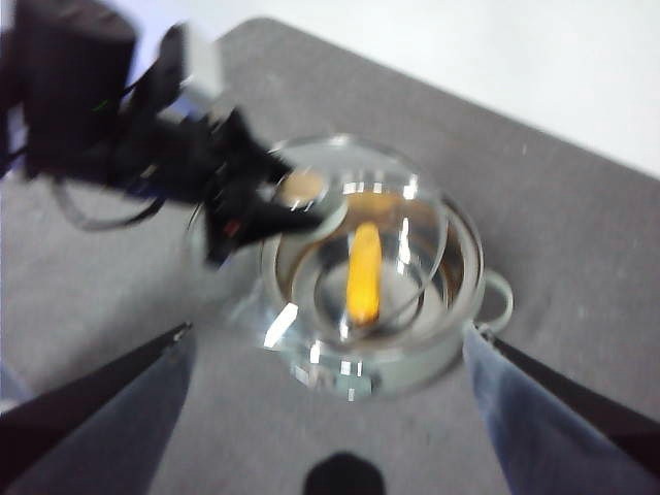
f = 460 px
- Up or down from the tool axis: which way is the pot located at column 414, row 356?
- down
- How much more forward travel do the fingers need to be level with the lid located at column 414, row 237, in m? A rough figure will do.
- 0.42 metres
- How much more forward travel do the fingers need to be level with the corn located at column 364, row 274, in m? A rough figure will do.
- 0.38 metres
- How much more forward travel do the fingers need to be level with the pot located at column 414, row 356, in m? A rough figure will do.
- 0.26 metres
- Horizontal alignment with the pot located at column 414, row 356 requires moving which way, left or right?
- right
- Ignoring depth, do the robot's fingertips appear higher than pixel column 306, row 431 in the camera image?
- yes
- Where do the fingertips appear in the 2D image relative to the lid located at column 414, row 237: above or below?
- below
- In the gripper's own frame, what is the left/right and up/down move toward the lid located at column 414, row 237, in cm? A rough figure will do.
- right 9 centimetres and down 12 centimetres
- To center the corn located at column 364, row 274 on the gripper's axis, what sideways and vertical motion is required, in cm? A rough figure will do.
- right 3 centimetres and down 15 centimetres
